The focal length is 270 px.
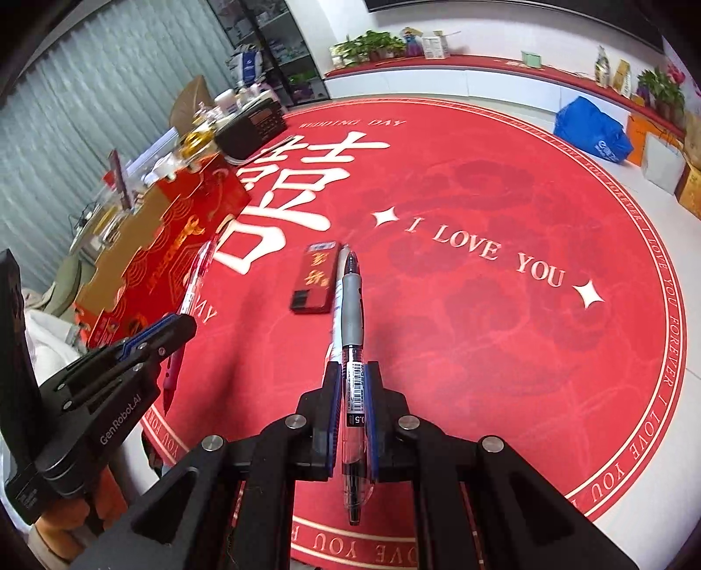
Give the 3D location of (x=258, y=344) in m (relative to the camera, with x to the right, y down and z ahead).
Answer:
(-0.080, 0.038, 0.217)

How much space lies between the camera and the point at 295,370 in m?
0.194

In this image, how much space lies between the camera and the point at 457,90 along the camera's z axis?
45.53 inches

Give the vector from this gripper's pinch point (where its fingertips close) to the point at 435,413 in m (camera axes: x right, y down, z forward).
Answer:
(0.049, 0.032, 0.019)

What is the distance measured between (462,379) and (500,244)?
0.382 ft

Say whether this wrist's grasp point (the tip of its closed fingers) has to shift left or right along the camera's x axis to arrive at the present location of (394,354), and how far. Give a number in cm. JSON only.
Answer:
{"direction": "right", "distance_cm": 2.6}

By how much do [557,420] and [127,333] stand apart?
1.280 ft

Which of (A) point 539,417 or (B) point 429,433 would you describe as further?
(A) point 539,417

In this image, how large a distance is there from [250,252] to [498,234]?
25.6 centimetres

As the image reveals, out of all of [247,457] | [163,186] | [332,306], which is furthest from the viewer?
[163,186]

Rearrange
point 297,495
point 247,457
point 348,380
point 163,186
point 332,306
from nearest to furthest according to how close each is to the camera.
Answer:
point 247,457 → point 348,380 → point 297,495 → point 332,306 → point 163,186

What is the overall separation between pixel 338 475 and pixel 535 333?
0.158 meters

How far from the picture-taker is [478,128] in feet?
0.980

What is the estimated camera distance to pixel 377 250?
230 millimetres

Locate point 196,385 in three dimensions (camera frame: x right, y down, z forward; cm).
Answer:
(-14.8, 8.1, 21.5)

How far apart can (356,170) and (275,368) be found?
249 millimetres

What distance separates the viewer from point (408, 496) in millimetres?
126

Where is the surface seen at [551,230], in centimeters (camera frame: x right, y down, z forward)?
(17.4, -6.1, 18.5)

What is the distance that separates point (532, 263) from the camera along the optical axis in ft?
0.580

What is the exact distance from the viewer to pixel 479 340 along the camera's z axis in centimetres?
16.3

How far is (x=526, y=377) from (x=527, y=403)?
0.65 inches

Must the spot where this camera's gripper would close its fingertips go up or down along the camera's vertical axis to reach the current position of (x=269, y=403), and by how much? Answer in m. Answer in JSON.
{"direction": "down", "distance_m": 0.041}

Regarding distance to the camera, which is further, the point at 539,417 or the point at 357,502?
the point at 539,417

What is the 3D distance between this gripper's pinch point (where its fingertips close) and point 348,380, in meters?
0.021

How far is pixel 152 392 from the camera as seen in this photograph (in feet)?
0.333

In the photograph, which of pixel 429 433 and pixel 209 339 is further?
pixel 209 339

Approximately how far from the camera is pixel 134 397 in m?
0.089
